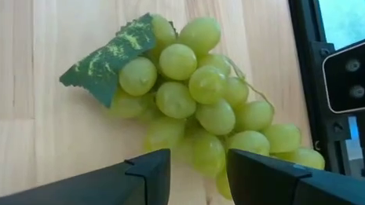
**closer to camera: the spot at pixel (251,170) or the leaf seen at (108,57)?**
spot at pixel (251,170)

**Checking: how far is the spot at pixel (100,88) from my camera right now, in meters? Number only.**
0.118

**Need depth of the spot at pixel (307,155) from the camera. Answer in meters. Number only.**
0.140

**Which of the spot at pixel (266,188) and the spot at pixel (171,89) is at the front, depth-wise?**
spot at pixel (266,188)

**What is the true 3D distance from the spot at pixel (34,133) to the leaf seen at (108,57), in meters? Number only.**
0.055

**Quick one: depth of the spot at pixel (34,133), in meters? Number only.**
0.123

